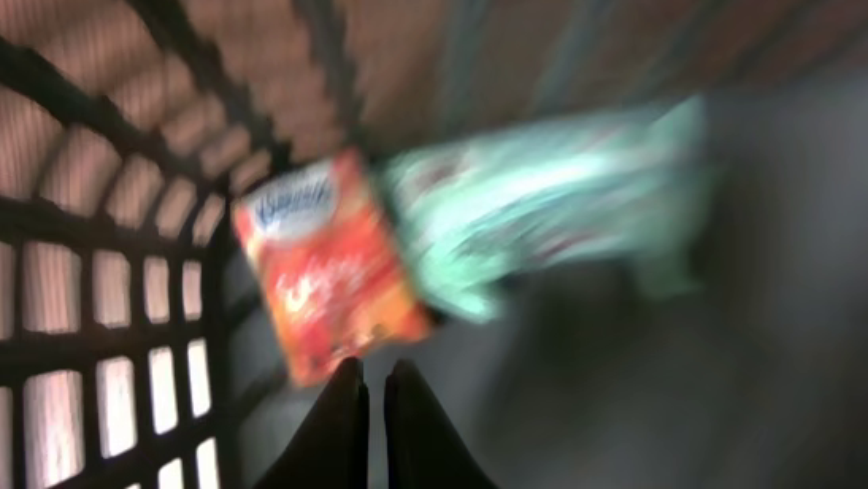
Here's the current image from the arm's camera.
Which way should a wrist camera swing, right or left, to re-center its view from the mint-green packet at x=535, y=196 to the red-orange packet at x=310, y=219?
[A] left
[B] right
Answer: [A]
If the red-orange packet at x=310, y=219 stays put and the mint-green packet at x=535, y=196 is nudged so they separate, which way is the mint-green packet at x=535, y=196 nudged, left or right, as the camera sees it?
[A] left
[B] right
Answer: [B]
